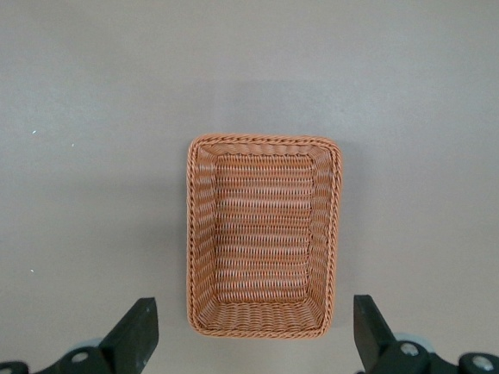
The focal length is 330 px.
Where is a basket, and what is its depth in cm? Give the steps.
Position in the image: (263, 192)
Endpoints: (260, 337), (264, 136)
Size in the image = sqrt((264 - 260)^2 + (337 - 136)^2) = 201 px
Real size ≈ 33.8 cm
Depth = focal length * real size / size in the image = 330 * 33.8 / 201 = 55.5 cm
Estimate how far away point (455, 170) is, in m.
0.582
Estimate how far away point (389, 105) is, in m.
0.568
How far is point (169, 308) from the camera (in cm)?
61.2
